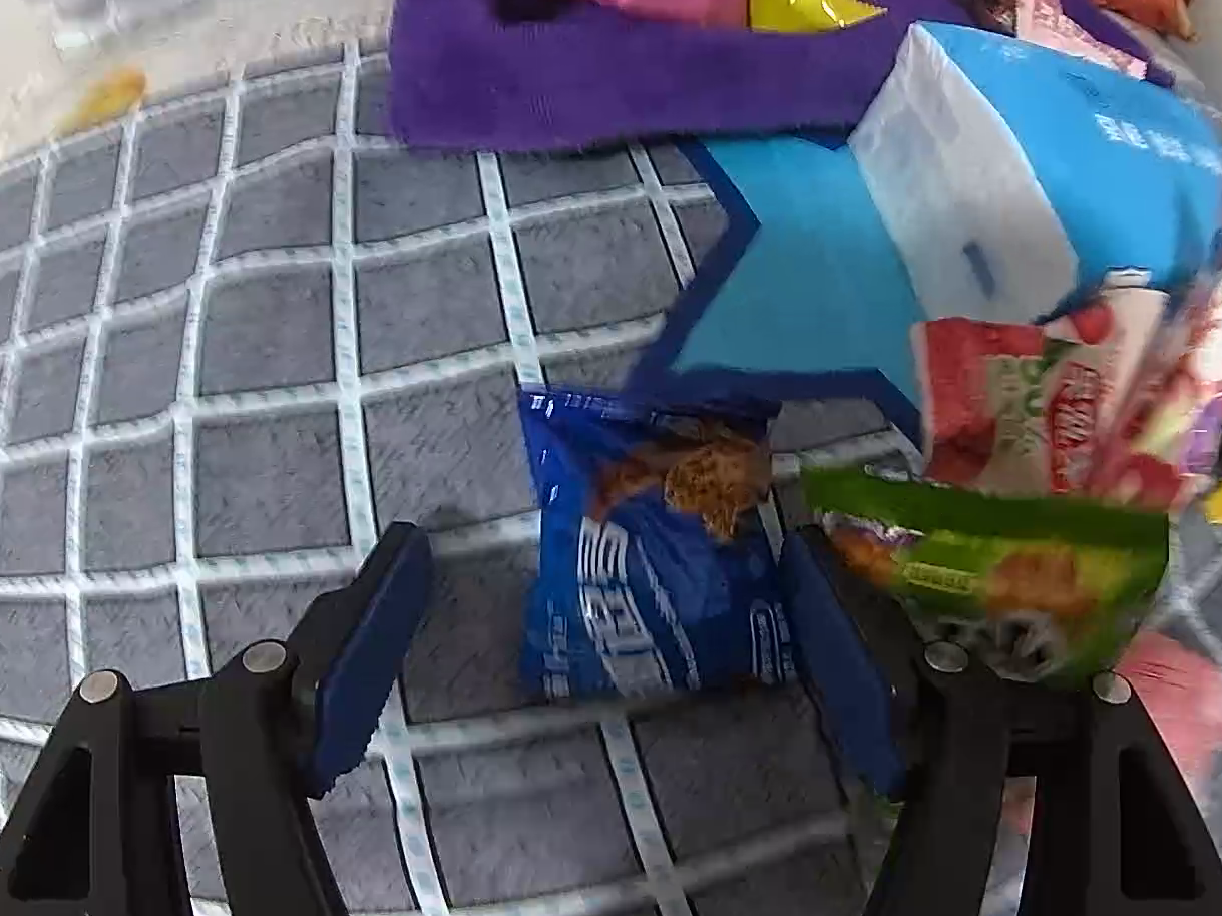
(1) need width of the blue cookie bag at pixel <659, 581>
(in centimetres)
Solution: 4.1 cm
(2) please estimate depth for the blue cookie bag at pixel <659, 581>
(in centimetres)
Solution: 10.2 cm
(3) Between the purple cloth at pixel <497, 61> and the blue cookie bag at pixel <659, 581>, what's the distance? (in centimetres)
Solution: 12.7 cm
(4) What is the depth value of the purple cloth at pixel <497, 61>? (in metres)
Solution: 0.141 m
